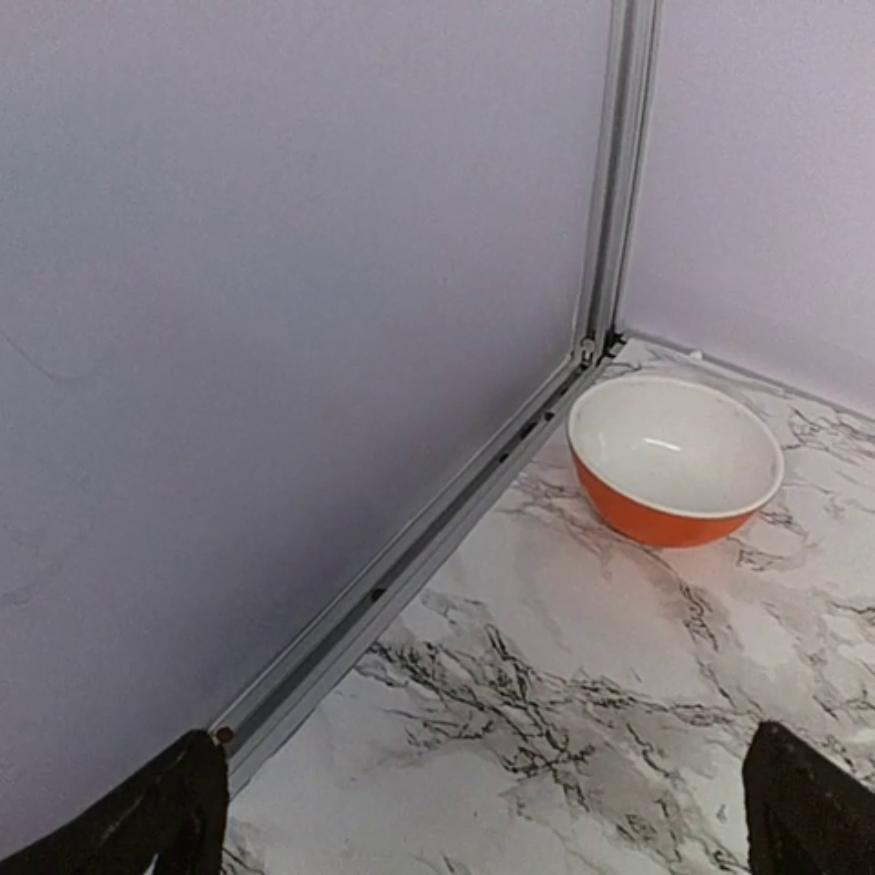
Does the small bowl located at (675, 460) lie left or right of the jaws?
Right.

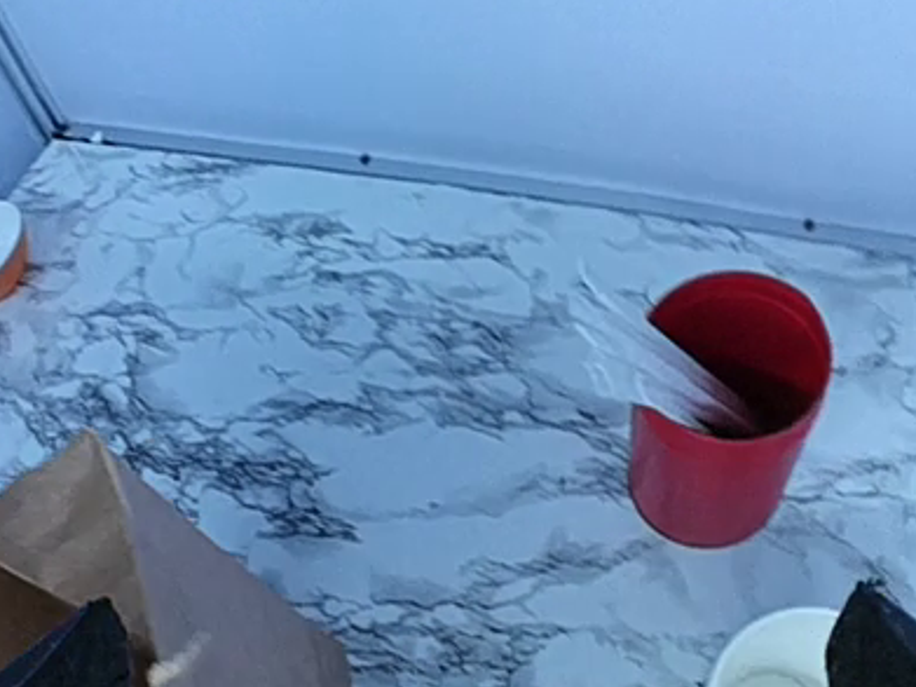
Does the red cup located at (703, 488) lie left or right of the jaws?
Right.

